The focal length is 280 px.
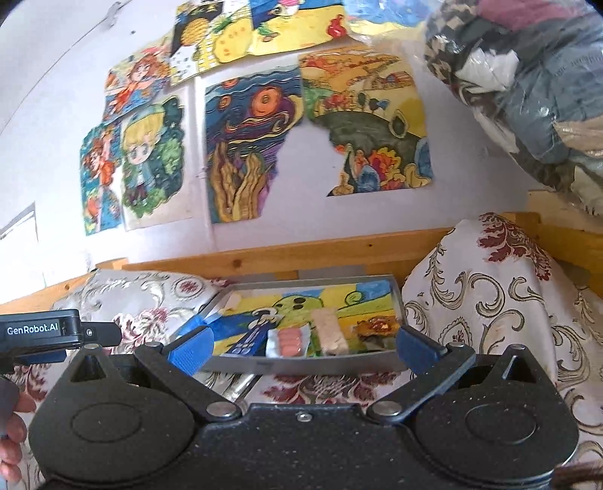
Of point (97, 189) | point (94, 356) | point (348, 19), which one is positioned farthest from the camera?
point (97, 189)

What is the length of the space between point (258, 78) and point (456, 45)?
0.476m

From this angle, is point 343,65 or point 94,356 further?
point 343,65

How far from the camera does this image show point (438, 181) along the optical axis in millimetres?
560

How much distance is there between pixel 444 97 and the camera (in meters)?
0.514

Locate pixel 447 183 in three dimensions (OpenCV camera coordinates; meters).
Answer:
(0.316, -0.170, 0.557)

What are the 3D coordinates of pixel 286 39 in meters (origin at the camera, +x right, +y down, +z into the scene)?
(-0.046, -0.550, 0.547)

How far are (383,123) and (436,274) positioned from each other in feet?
1.173

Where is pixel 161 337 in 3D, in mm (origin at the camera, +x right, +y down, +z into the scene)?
(-251, 137, 435)

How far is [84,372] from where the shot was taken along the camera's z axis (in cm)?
6.3

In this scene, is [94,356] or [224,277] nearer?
[94,356]

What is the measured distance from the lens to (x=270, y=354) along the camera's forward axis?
0.373m

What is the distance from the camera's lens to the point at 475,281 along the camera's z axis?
315mm

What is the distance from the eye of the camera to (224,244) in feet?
2.229

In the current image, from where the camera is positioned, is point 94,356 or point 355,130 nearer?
point 94,356

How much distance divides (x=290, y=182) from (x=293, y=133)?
0.381 ft

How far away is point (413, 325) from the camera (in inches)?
13.96

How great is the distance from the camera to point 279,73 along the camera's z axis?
1.895 ft

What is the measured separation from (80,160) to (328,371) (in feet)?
3.524

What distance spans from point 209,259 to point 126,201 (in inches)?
14.97

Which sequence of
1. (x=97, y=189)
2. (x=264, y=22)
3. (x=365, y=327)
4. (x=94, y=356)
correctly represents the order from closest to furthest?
(x=94, y=356) < (x=365, y=327) < (x=264, y=22) < (x=97, y=189)

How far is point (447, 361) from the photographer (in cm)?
7.6

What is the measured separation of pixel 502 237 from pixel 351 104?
0.425 m
